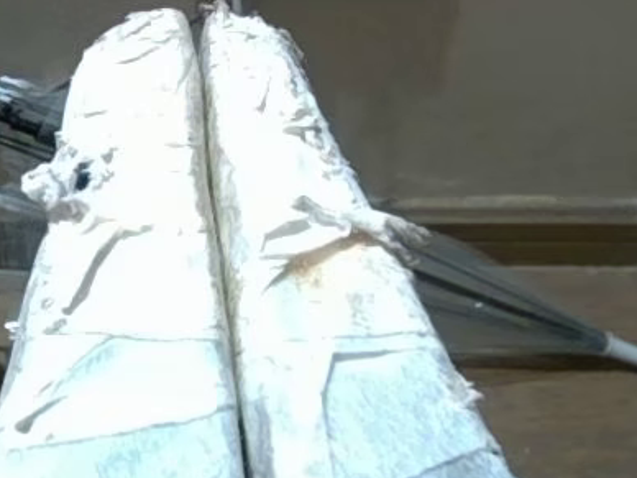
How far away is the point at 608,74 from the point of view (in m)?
0.885

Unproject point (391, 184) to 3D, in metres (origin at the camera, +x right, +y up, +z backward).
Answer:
(0.060, 0.050, -0.972)

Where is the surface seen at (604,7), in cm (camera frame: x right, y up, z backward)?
(21.0, 17.5, -83.3)

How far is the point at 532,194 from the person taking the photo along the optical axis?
3.244ft

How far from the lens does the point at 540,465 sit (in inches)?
35.94

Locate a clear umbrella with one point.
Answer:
(493, 288)

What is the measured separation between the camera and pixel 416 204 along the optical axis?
0.985 metres

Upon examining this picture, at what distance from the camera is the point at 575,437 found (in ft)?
3.037

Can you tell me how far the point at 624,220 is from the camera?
1003 millimetres

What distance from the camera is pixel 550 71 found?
879 mm

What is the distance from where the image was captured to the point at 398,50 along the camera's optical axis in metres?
0.853
